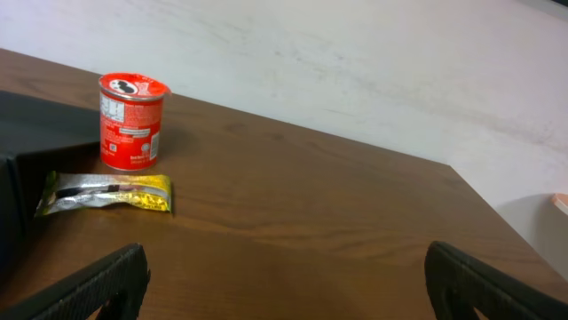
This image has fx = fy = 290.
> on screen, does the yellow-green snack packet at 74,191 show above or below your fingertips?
The yellow-green snack packet at 74,191 appears above the fingertips in the photo.
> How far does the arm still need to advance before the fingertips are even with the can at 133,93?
Looking down the gripper's axis, the fingertips are behind the can at 133,93 by 24.7 centimeters.
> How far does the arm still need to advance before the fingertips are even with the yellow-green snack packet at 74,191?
Looking down the gripper's axis, the fingertips are behind the yellow-green snack packet at 74,191 by 17.0 centimeters.
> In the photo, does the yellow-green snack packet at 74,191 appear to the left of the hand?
yes
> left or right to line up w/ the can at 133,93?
Relative to the end effector, the can at 133,93 falls on the left.
